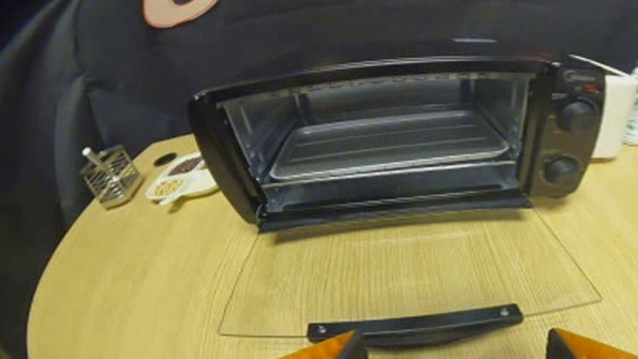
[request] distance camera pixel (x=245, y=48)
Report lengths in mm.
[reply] about 835 mm
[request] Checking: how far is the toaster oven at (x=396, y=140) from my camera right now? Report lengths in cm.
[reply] about 37.6 cm
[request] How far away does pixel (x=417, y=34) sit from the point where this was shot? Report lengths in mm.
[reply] about 740 mm
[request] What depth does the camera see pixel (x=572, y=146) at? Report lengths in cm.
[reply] about 25.7 cm
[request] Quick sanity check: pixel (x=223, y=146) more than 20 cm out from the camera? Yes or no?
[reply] yes
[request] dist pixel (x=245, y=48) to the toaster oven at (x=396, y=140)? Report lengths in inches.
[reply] about 25.1 in
